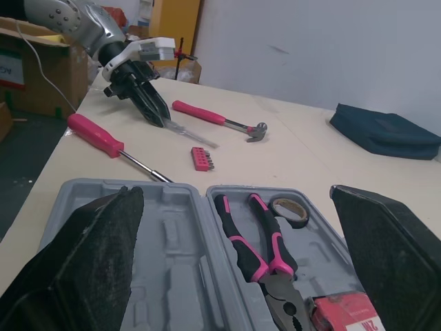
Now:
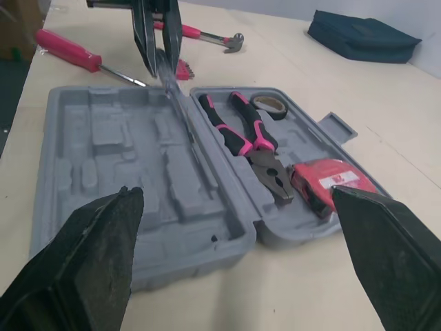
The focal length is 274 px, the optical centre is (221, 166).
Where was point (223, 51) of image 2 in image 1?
[246, 140]
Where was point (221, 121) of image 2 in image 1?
[236, 231]
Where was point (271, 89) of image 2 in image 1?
[292, 191]
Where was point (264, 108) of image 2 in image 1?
[283, 214]
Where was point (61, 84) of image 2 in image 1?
[79, 170]
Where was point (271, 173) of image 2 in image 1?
[288, 309]
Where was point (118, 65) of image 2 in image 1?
[139, 151]
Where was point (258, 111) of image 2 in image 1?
[277, 218]
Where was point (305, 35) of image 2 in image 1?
[327, 125]
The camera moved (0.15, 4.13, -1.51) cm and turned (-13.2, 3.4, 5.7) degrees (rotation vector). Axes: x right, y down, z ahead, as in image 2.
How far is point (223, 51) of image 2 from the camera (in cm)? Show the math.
Same point in image 1: (246, 140)
Lens distortion: small
Without the rotation = (246, 140) rotated by (13.2, -3.4, -5.7) degrees = (224, 72)
Parallax in y = 72 − 51 = 21 px
Pixels from centre = 72 − 166 = -94 px
Depth = (focal length × move down − pixels from centre × move ahead) / parallax = (274 × 4.13 − (-94) × (-1.51)) / 21 = (1131.62 − 141.94) / 21 = 989.68 / 21 = 47.1 cm
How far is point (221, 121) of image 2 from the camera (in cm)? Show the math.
Same point in image 1: (236, 231)
Lens distortion: small
Without the rotation = (236, 231) rotated by (13.2, -3.4, -5.7) degrees = (223, 166)
Parallax in y = 166 − 121 = 45 px
Pixels from centre = 166 − 166 = 0 px
Depth = (focal length × move down − pixels from centre × move ahead) / parallax = (274 × 4.13 − 0 × (-1.51)) / 45 = (1131.62 − 0) / 45 = 1131.62 / 45 = 25.1 cm
